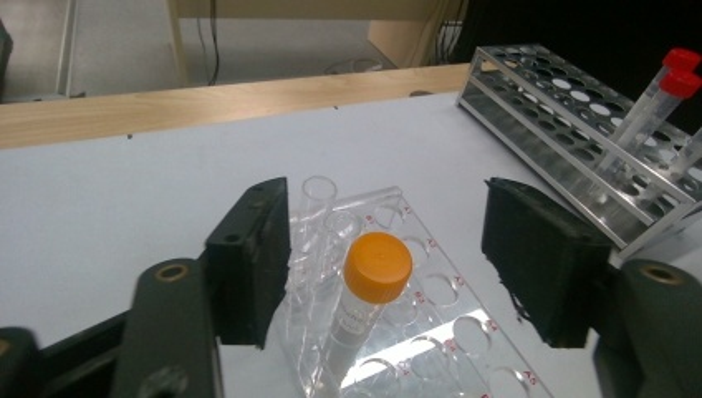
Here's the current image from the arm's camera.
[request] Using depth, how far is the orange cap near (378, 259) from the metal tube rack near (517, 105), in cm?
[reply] ~33.0 cm
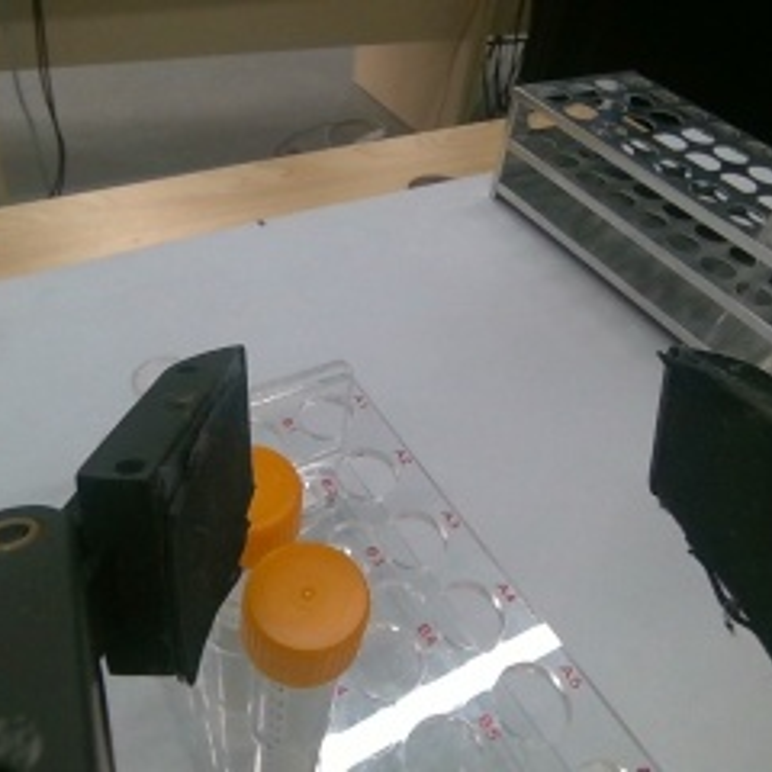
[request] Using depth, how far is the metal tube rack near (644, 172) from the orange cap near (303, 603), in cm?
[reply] ~31.4 cm
